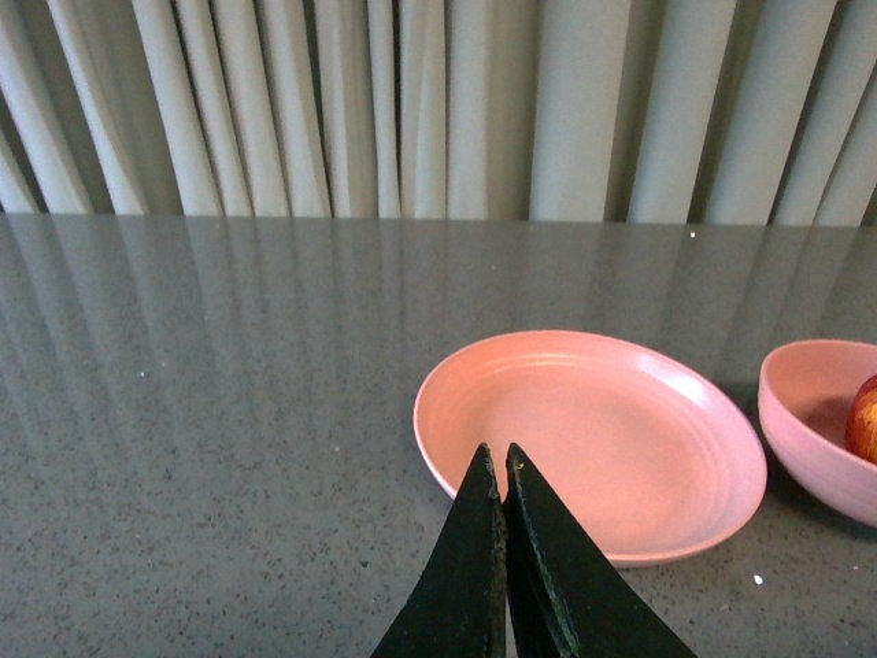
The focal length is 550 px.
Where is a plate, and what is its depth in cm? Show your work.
Position in the image: (647, 451)
Opposite edges: (431, 372), (756, 509)
Size in the image = sqrt((756 - 431)^2 + (509 - 372)^2) = 353 px
Physical size: about 19.1 cm
Depth = focal length * physical size / size in the image = 550 * 19.1 / 353 = 29.8 cm
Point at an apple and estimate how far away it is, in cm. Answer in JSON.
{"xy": [859, 435], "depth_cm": 29.6}
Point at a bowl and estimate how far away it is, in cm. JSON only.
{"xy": [811, 380], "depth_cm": 34.5}
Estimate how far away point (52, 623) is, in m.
0.235
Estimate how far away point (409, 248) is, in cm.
62.0
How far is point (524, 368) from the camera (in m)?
0.390
